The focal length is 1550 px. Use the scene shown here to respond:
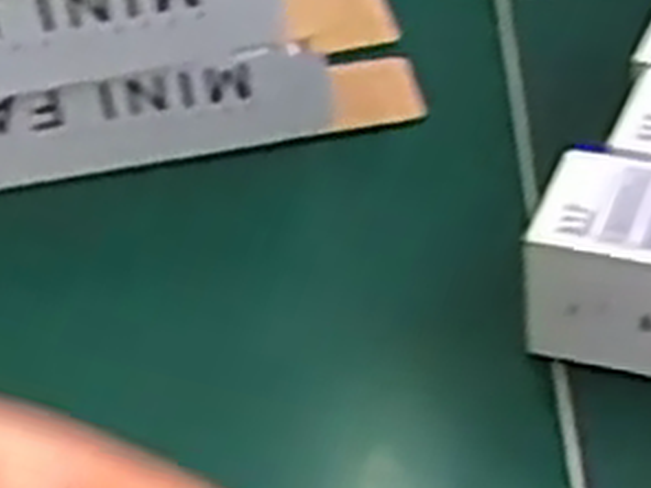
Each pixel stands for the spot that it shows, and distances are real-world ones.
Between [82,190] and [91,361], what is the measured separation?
0.102 meters

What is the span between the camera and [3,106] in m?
0.723

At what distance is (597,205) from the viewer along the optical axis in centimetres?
61.2

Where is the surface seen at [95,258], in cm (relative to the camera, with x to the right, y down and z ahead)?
(-11.5, 0.7, 78.9)

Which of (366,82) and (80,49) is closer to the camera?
(80,49)

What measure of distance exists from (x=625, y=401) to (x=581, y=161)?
0.099 metres

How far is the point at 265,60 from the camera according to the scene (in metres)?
0.731

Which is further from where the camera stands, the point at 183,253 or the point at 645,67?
the point at 183,253

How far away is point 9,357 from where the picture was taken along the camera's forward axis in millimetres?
809

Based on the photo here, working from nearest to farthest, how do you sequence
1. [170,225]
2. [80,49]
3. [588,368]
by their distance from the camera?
[588,368], [80,49], [170,225]

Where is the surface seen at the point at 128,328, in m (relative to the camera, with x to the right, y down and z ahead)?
(-0.101, 0.043, 0.812)

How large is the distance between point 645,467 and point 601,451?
19 mm

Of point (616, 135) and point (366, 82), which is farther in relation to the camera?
point (366, 82)

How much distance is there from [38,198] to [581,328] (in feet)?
0.942

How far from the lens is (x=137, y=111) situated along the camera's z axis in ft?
2.428

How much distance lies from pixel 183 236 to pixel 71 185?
0.062 meters

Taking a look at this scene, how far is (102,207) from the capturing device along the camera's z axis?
77.3cm

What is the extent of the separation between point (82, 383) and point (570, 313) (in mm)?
309

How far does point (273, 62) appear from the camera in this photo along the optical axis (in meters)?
0.734

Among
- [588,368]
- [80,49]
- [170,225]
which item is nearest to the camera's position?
[588,368]

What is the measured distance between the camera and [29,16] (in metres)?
0.684

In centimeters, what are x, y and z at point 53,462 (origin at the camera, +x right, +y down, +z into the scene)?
(-4.1, 3.3, 24.3)

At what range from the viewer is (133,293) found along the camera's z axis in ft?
2.631
